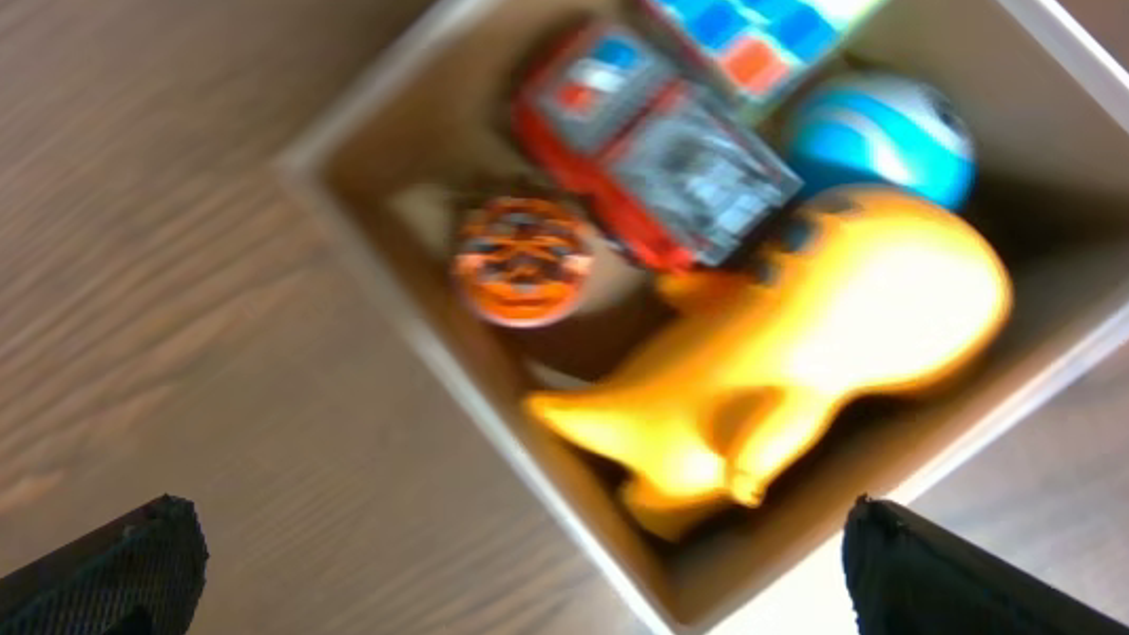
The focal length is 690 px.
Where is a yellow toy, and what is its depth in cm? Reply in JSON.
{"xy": [870, 302], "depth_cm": 20.0}
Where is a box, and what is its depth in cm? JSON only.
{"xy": [1081, 197], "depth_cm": 21.0}
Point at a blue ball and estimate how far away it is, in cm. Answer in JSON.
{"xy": [878, 131], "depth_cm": 22.5}
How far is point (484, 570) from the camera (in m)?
0.299
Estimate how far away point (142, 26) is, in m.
0.325
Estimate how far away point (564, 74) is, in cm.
22.7
